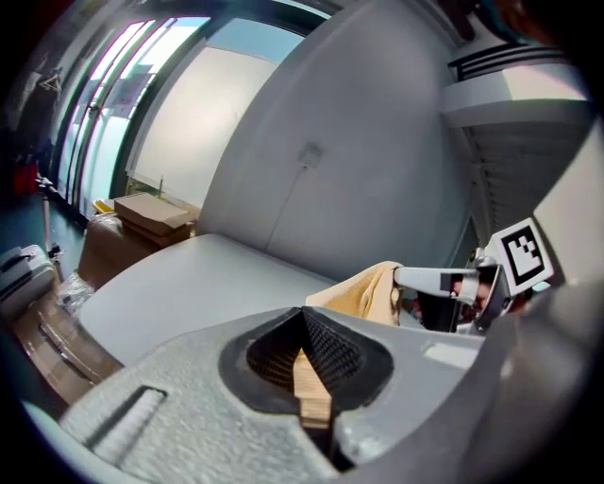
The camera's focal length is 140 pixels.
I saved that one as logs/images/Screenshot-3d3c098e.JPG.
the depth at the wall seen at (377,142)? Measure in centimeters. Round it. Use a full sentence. Seen from the camera, the wall seen at (377,142) lies at a depth of 66cm.
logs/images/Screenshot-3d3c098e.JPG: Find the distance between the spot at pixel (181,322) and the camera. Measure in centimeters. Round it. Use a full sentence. The camera's distance to the spot at pixel (181,322) comes out to 18cm.
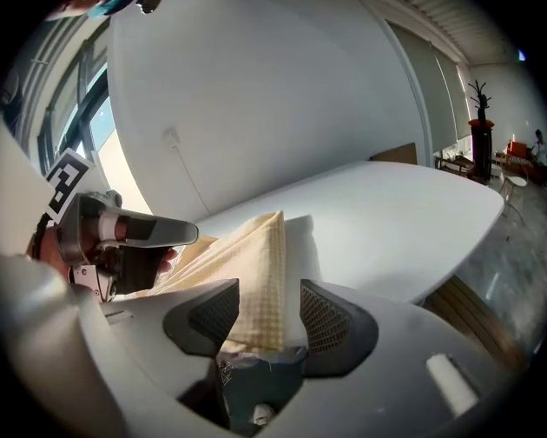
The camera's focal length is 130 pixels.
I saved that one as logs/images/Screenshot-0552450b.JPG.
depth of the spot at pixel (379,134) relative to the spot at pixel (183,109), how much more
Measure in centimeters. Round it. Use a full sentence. Relative to the camera, the spot at pixel (379,134) is deeper than the spot at pixel (183,109) by 15cm.
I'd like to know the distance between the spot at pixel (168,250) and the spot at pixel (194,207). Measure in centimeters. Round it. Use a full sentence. A straight line from the spot at pixel (168,250) to the spot at pixel (194,207) would be 68cm long.
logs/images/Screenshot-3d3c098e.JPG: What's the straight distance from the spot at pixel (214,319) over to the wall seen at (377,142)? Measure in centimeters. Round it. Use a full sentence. In the real scene, the spot at pixel (214,319) and the wall seen at (377,142) are separated by 103cm, point to point.
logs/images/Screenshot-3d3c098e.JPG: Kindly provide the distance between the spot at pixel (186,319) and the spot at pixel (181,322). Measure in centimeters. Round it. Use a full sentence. The spot at pixel (186,319) and the spot at pixel (181,322) are 1cm apart.
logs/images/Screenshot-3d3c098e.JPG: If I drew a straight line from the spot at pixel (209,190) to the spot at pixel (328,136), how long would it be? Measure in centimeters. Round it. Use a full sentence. distance from the spot at pixel (209,190) to the spot at pixel (328,136) is roughly 62cm
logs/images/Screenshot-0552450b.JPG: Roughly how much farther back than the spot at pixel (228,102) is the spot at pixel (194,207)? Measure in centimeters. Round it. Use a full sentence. Relative to the camera, the spot at pixel (194,207) is deeper than the spot at pixel (228,102) by 20cm.
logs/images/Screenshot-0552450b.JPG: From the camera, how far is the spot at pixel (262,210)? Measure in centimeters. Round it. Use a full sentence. The distance between the lens and the spot at pixel (262,210) is 45cm.
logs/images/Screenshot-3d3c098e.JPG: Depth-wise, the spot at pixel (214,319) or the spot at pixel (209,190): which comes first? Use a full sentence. Looking at the spot at pixel (214,319) and the spot at pixel (209,190), what sits nearer the lens is the spot at pixel (214,319).
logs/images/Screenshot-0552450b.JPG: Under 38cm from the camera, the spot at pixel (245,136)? no
